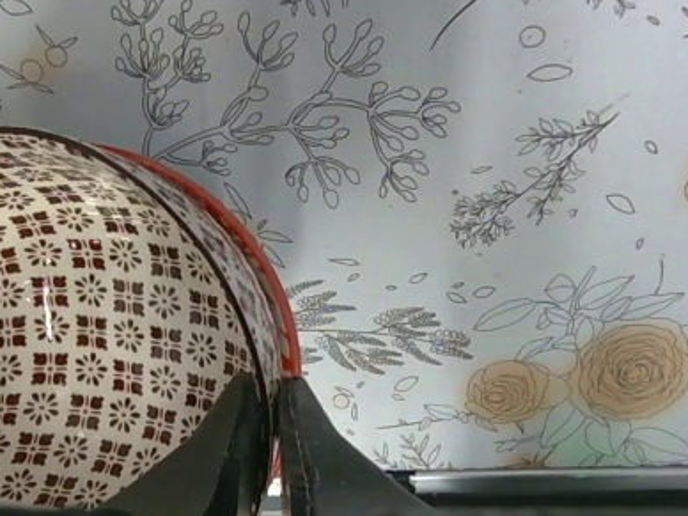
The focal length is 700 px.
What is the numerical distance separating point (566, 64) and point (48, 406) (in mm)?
169

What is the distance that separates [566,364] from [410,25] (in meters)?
0.12

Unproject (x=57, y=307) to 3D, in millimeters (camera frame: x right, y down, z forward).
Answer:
(-77, 13, 179)

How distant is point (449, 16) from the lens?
195 mm

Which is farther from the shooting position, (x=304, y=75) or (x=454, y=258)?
(x=454, y=258)

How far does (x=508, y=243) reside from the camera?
0.22 m

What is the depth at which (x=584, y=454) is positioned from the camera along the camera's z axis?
0.25 meters

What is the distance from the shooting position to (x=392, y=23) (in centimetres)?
19.5

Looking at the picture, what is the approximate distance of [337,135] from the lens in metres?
0.21

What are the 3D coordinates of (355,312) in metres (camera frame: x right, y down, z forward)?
(0.003, 0.018, 0.230)

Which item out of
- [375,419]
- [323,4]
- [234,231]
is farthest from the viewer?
[375,419]

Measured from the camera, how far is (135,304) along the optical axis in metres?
0.18

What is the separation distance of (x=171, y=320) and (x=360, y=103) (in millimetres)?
82

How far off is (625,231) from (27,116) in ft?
0.60

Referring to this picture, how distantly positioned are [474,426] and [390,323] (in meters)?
0.05

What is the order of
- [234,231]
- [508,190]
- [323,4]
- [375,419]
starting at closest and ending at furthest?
[234,231] → [323,4] → [508,190] → [375,419]

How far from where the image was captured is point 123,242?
174 mm

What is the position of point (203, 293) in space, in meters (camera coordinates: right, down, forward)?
(-0.036, 0.009, 0.173)

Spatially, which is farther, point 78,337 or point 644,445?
point 644,445

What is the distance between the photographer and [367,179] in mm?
212

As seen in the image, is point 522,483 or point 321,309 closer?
point 321,309

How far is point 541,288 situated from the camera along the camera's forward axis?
22.7 centimetres

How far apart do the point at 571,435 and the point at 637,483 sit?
0.03 m
